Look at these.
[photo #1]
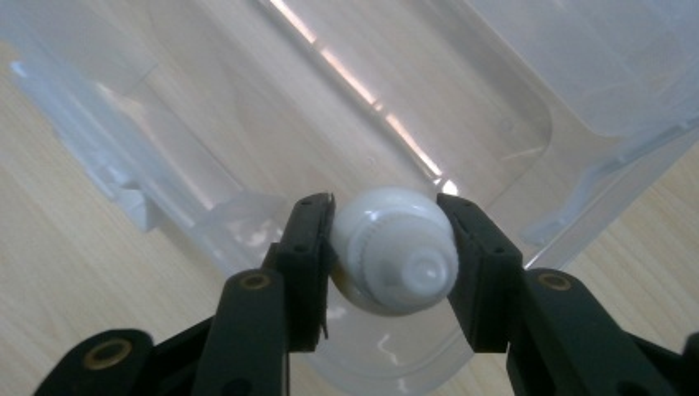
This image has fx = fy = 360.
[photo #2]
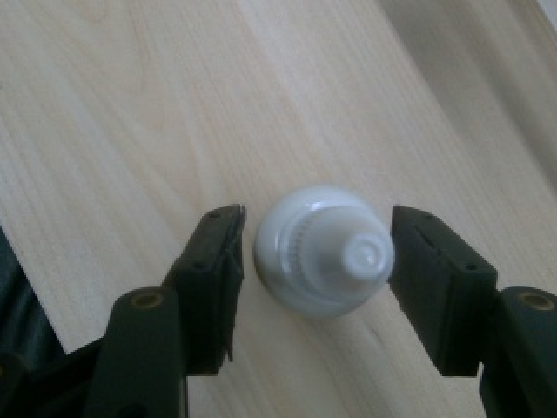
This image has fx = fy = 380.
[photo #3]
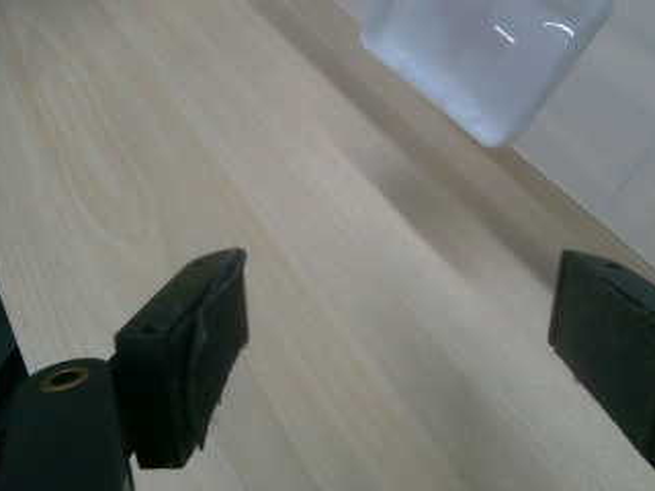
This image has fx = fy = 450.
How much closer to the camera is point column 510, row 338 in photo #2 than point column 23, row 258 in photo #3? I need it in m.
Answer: 0.145 metres
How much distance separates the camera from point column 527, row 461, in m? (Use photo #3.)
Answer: 0.138 metres
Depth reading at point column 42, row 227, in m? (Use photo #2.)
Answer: 0.129 metres
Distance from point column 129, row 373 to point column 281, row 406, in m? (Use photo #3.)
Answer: 0.100 metres
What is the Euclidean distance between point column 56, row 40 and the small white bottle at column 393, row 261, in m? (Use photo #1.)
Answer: 0.279 metres
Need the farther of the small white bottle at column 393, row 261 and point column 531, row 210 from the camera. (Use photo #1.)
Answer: point column 531, row 210
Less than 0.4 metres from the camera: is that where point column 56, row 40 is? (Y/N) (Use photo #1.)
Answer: Y
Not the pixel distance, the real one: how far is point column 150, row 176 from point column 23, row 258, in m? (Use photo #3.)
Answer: 0.065 metres
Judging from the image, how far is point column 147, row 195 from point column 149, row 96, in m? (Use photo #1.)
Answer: 0.106 metres
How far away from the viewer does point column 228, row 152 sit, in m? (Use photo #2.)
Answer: 0.135 metres
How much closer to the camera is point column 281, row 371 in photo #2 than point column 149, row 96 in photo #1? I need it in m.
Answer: 0.100 metres
